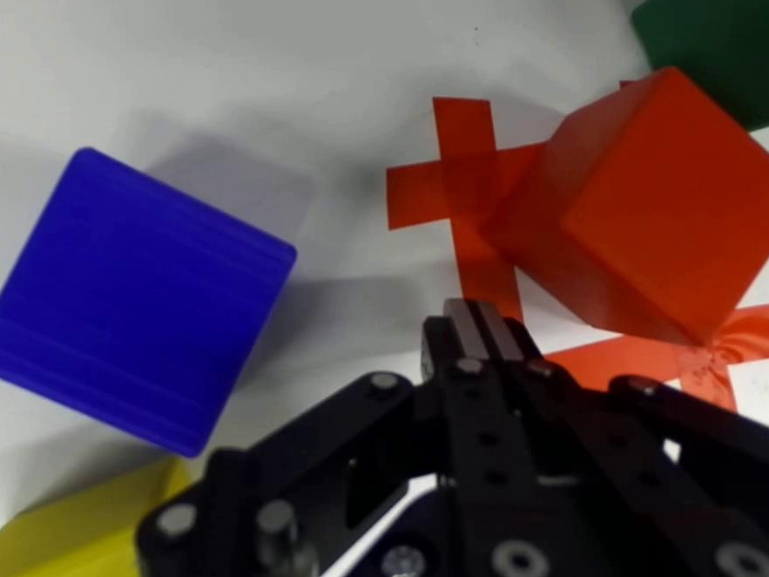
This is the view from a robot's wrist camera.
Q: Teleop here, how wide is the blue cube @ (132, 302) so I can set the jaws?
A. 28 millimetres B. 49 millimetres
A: B
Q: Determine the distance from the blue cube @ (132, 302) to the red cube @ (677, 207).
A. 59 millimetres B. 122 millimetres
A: B
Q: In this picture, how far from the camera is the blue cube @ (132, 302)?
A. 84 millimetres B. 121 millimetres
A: B
